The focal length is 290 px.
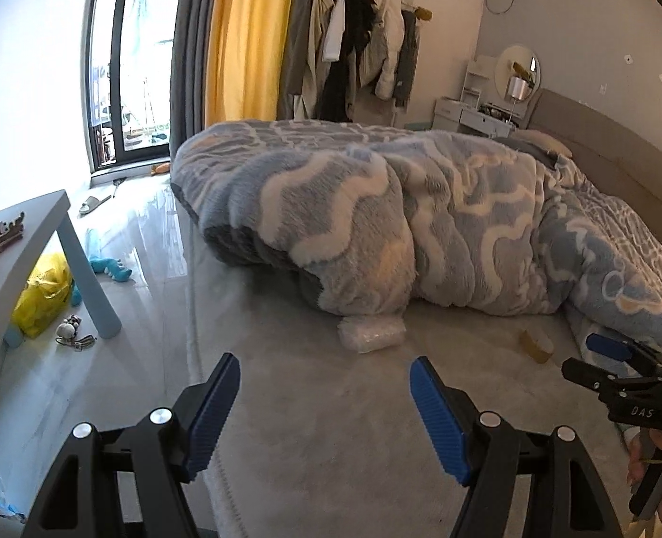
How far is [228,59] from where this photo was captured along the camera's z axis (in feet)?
4.116

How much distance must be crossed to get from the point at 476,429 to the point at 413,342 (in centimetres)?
22.6

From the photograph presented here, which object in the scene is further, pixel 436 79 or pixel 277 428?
pixel 436 79

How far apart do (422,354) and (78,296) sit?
1083mm

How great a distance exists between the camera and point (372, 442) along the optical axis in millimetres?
188

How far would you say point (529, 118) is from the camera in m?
1.471

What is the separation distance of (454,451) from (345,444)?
0.471 feet

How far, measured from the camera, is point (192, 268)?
0.366 metres

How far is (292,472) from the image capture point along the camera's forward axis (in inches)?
6.45

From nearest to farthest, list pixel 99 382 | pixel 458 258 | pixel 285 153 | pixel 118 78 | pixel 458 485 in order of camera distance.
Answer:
pixel 458 485, pixel 285 153, pixel 458 258, pixel 99 382, pixel 118 78

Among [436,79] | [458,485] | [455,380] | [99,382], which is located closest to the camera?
[458,485]

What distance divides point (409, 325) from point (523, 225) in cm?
20.5

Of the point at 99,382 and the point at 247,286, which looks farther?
the point at 99,382

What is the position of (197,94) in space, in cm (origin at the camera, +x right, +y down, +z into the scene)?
(-75.3, -101.1, 132.7)

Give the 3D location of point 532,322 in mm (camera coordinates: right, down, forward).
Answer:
(298, 75, 351)

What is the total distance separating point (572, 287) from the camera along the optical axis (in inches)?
13.23

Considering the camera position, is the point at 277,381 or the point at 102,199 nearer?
the point at 277,381

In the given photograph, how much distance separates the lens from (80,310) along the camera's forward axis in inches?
27.99

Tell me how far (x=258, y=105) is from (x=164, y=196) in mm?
768

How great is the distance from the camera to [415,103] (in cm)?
202.6

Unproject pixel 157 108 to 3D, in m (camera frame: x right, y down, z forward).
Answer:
(-1.217, -1.163, 1.573)

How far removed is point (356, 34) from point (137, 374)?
1864 millimetres

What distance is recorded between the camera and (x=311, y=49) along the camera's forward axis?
1248mm
